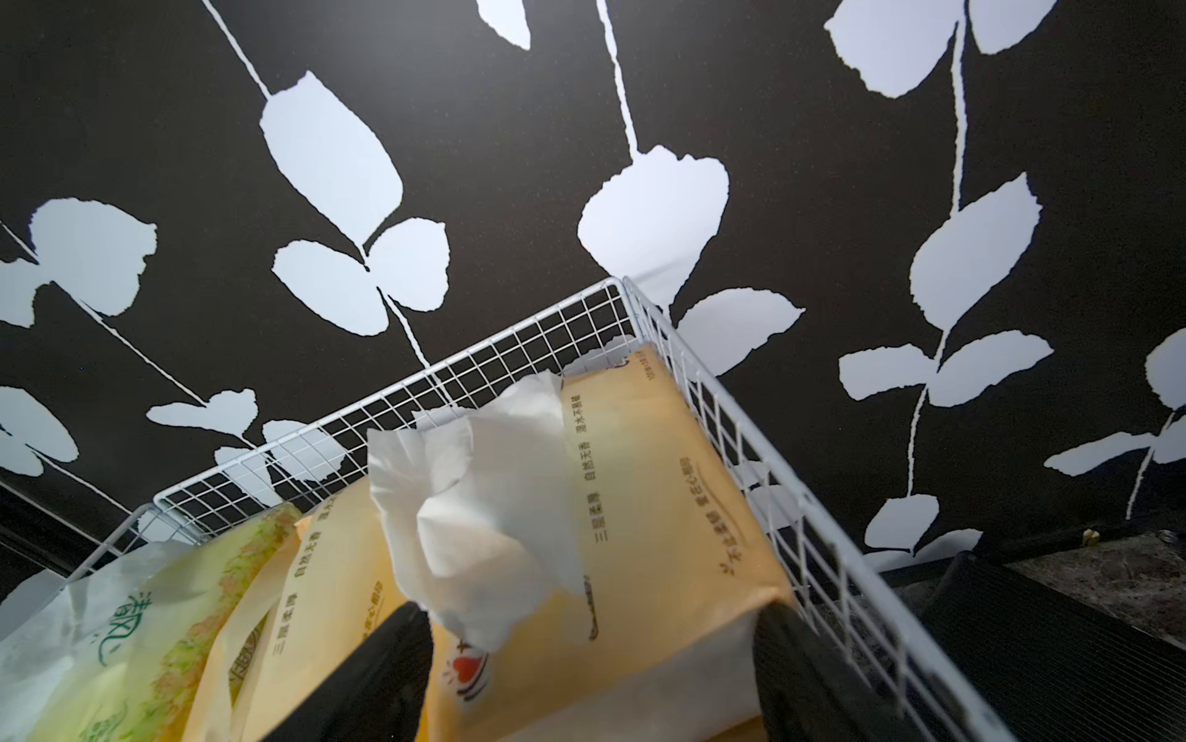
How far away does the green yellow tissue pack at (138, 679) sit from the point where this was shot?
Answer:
About 14 centimetres from the camera.
